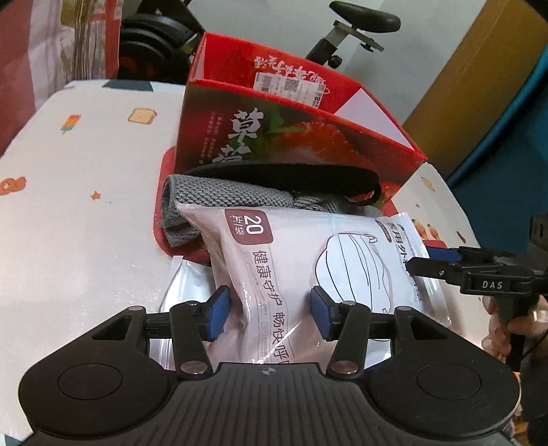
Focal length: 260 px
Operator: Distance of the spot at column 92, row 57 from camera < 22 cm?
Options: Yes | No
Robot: No
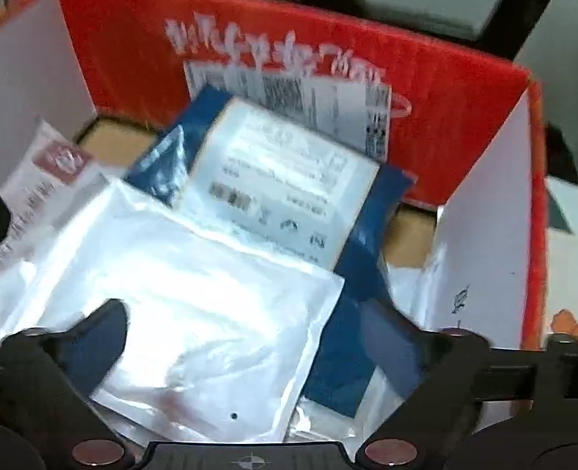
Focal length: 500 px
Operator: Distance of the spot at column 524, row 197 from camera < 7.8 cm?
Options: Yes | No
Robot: No
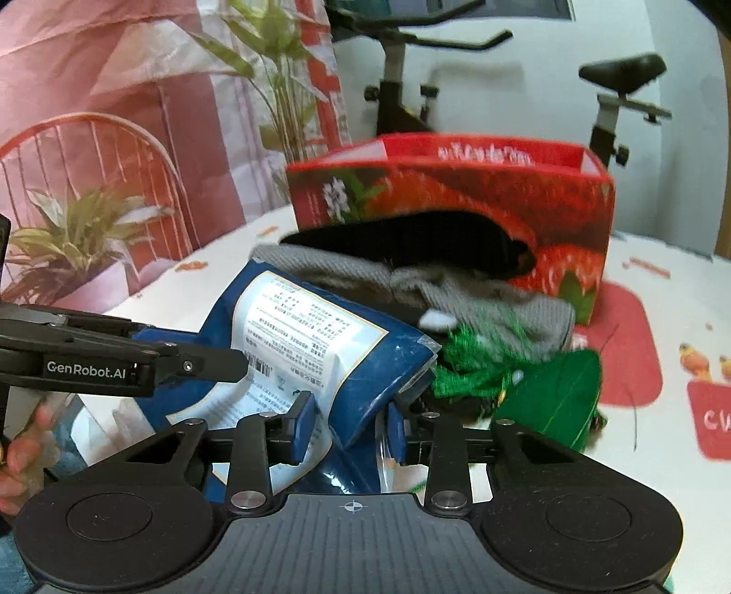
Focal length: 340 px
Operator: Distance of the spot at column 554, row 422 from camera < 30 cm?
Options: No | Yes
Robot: Yes
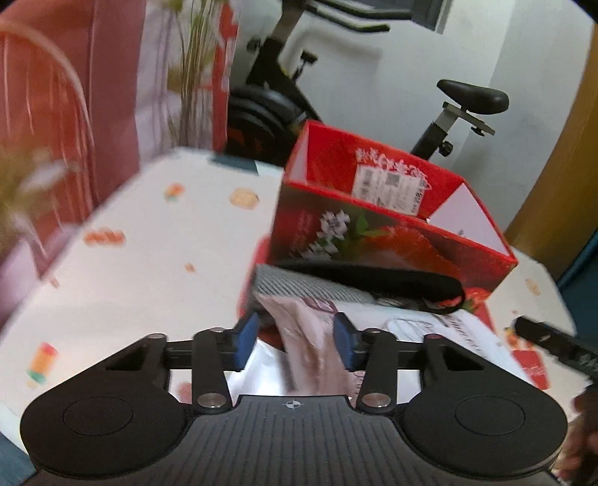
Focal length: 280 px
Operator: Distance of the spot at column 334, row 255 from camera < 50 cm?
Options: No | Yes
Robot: Yes
